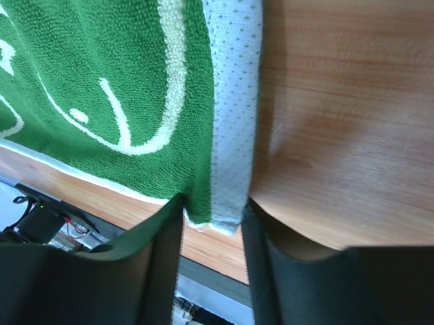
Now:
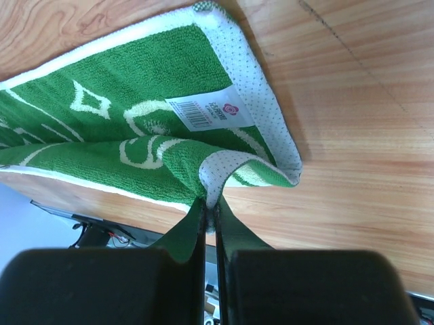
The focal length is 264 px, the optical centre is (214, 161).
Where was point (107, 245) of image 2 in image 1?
[59, 232]
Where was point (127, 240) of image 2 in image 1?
[86, 231]
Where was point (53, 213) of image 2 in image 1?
out of view
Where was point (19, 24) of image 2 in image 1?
out of view
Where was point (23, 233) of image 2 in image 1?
out of view
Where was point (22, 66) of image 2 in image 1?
out of view
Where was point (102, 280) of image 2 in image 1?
on the gripper
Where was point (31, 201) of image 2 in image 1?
out of view
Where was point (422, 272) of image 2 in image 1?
out of view
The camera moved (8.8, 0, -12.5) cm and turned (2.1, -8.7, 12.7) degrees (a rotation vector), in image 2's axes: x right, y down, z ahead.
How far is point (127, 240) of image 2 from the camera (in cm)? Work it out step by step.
In image 1: (86, 231)
Lens distortion: small
Corrected for the turn = (86, 231) rotated by (-2.1, 8.7, -12.7) degrees = (149, 258)
Parallax in x = 149 − 127 = 22 px
Pixels from centre = 149 − 214 = -65 px
Depth = (focal length × move right − pixels from centre × move ahead) ÷ parallax = (264 × 8.8 − (-65) × (-12.5)) ÷ 22 = (2323.2 − 812.5) ÷ 22 = 1510.7 ÷ 22 = 68.7 cm
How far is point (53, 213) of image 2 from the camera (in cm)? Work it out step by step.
In image 1: out of view, so can't triangulate
Estimated depth ≈ 83.2 cm
